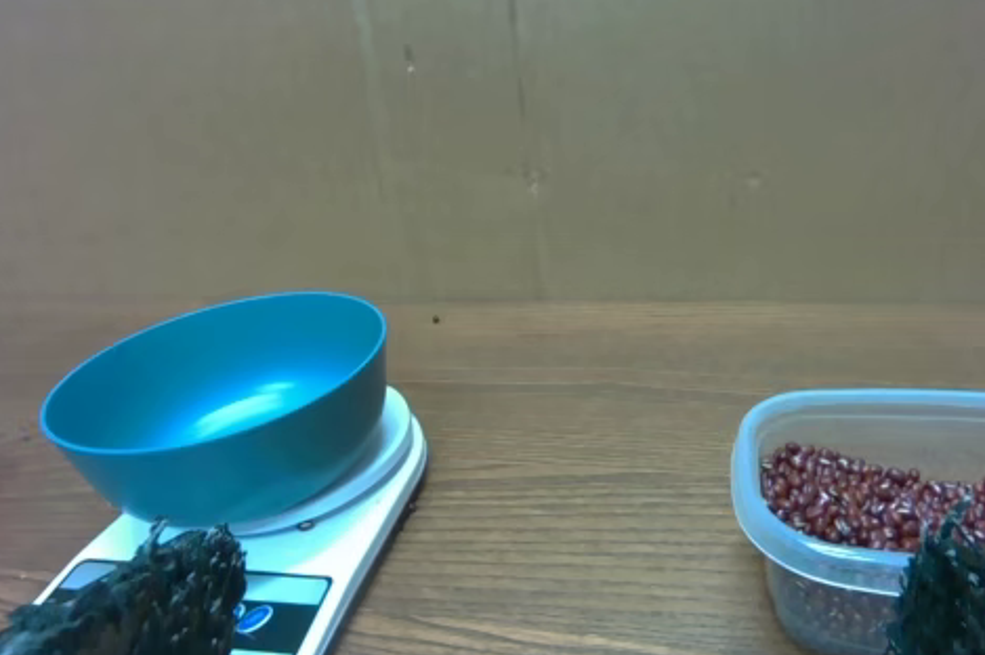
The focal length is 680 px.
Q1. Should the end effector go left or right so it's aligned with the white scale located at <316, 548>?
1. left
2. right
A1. 1

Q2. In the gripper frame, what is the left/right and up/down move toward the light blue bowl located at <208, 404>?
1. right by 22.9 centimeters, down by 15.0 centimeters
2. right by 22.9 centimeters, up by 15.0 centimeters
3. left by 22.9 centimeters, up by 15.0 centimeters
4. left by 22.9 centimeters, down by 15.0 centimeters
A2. 4

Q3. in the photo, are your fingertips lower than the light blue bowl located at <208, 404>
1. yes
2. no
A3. 1

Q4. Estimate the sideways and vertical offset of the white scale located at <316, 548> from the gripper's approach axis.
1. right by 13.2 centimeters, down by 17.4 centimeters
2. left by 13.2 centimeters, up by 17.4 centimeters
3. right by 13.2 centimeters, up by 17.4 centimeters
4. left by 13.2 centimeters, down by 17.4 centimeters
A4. 4

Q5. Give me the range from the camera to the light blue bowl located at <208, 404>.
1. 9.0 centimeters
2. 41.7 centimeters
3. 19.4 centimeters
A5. 2

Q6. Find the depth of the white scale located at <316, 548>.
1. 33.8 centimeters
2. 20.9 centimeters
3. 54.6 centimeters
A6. 1

